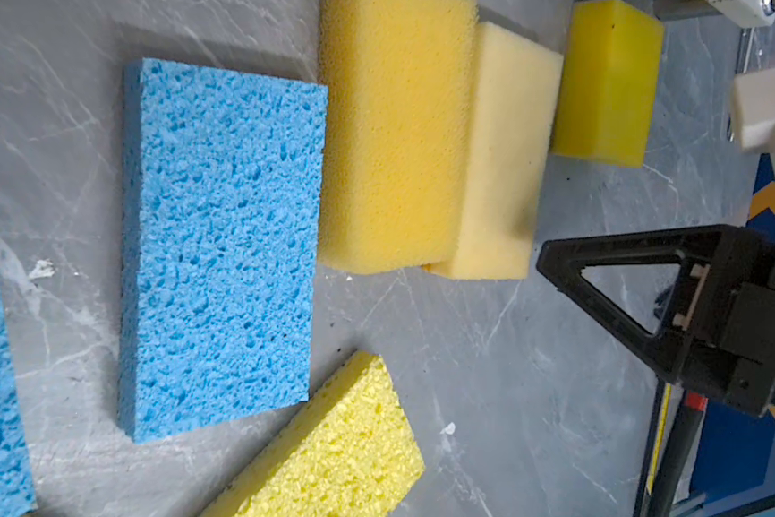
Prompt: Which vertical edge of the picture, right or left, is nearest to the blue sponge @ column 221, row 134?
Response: left

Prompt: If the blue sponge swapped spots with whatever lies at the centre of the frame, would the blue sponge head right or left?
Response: right

